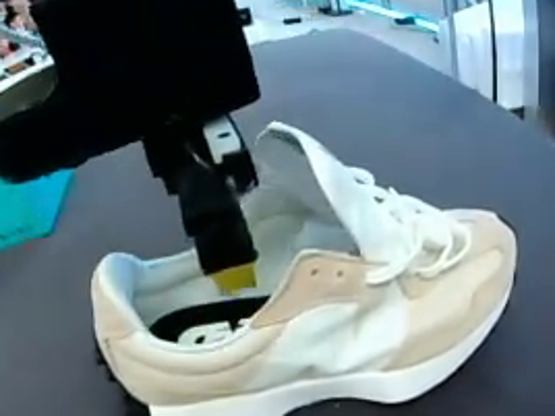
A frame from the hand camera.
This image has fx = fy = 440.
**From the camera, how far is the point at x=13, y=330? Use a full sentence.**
From the viewpoint of this photo, the point at x=13, y=330 is 0.351 metres away.

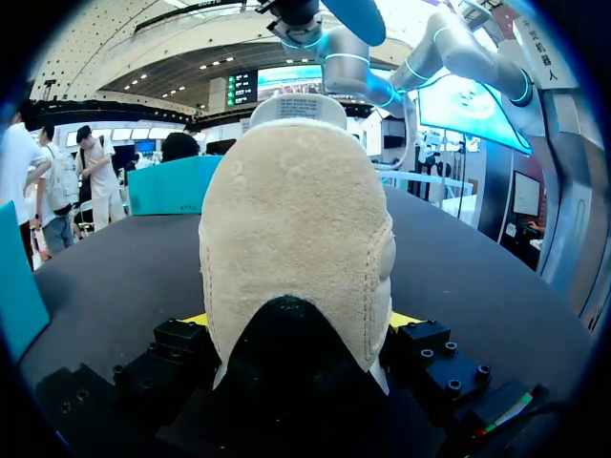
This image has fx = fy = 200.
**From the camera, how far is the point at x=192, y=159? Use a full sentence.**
From the viewpoint of this photo, the point at x=192, y=159 is 0.392 metres away.

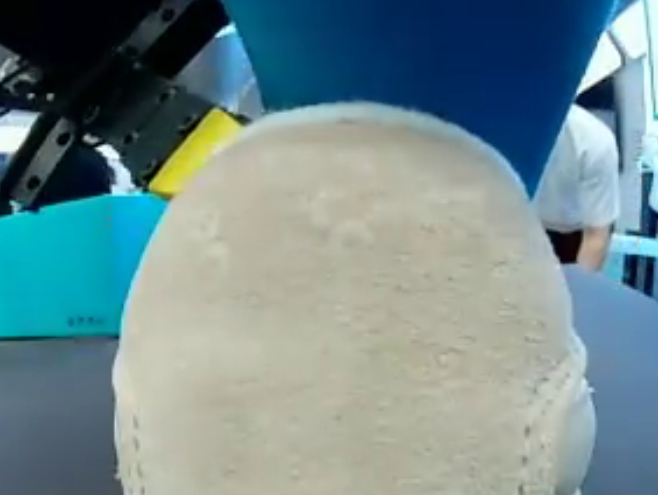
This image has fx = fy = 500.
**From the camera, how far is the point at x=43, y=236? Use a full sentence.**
From the viewpoint of this photo, the point at x=43, y=236 is 0.457 metres away.

